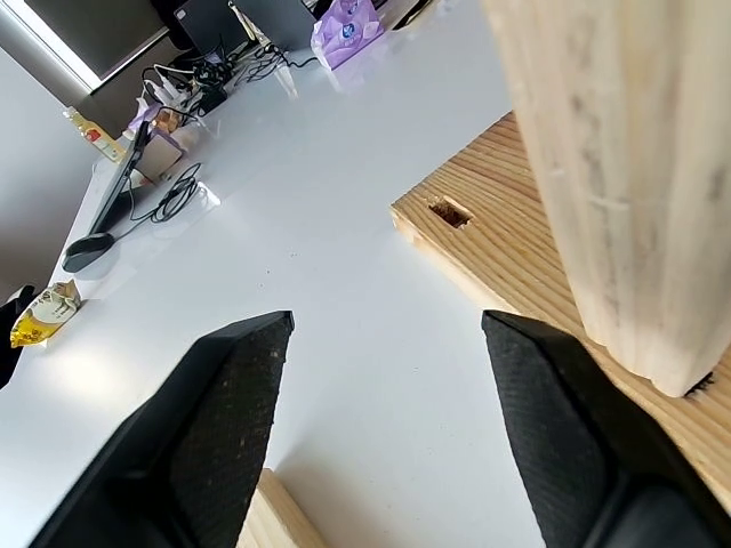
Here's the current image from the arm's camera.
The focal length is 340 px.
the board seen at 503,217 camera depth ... 198mm
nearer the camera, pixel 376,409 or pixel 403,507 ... Pixel 403,507
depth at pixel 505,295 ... 167mm
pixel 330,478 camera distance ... 180mm
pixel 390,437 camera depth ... 177mm
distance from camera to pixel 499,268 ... 178mm
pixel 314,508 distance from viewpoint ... 173mm
